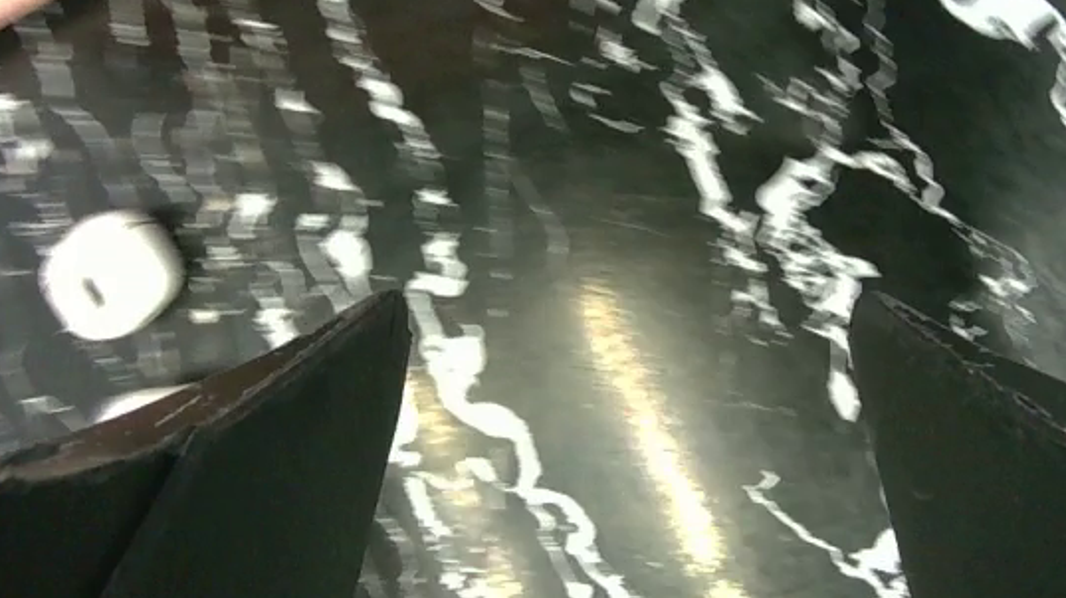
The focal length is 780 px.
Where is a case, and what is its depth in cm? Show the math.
Pixel: (109, 272)
Edge pixels: (54, 311), (171, 233)
Span in the image = √((171 - 54)² + (311 - 233)²) = 141 px
Real span ≈ 5.8 cm
Depth = focal length × real span / span in the image = 780 × 5.8 / 141 = 32.1 cm
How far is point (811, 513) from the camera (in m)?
0.258
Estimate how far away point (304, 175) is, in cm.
30.6
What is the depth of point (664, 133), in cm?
26.0
